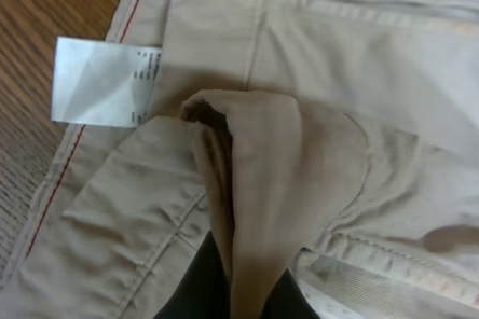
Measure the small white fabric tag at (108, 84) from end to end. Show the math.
Actual span ≈ 4.0 cm
Edge pixels: (54, 78), (151, 89)
Span in the image = √((151 − 54)² + (89 − 78)²) = 98 px
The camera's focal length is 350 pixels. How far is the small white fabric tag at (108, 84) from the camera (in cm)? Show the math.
Distance = focal length × actual span / span in the image = 350 × 4.0 / 98 = 14.3 cm
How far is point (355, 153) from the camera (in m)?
0.181
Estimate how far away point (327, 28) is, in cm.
17.5
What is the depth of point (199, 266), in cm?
7.2
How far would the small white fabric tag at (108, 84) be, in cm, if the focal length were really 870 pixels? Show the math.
Distance = focal length × actual span / span in the image = 870 × 4.0 / 98 = 35.5 cm
